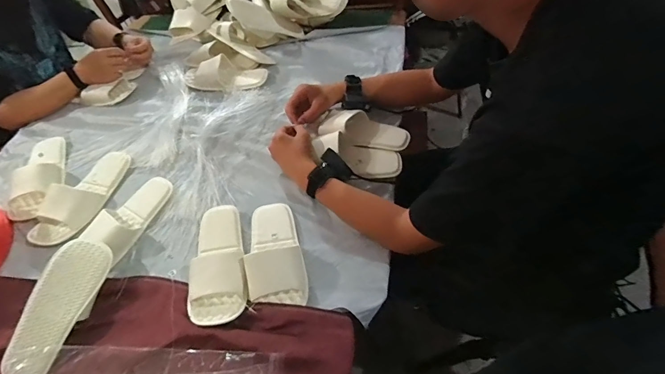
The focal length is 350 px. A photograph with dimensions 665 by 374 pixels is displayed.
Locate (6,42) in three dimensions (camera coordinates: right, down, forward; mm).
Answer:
(-864, -381, 937)

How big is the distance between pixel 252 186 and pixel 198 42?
0.584 m

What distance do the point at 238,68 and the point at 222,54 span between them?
5.8 centimetres

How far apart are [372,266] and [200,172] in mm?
411

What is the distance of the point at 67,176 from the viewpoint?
2.562 ft

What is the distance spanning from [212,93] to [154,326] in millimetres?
576

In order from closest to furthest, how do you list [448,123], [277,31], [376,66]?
[376,66] → [277,31] → [448,123]

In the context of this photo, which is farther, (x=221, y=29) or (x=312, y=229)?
(x=221, y=29)

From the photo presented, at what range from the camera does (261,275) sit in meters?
0.590

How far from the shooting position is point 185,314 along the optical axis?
0.576 metres

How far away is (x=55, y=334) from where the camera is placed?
0.529 m

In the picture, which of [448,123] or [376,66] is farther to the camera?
[448,123]

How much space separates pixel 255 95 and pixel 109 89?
393 mm

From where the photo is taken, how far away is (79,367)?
0.516 meters

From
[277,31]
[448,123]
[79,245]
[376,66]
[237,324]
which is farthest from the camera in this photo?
[448,123]

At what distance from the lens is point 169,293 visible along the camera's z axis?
611mm

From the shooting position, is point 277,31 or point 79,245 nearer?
point 79,245

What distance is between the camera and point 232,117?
0.846 meters

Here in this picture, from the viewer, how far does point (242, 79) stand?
916 millimetres

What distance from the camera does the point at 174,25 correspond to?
998 mm

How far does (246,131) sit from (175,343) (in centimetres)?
46.2

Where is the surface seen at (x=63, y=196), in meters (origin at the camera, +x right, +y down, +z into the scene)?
(-0.532, 0.019, 0.699)

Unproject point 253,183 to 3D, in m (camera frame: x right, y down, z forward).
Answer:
(-0.165, -0.007, 0.742)
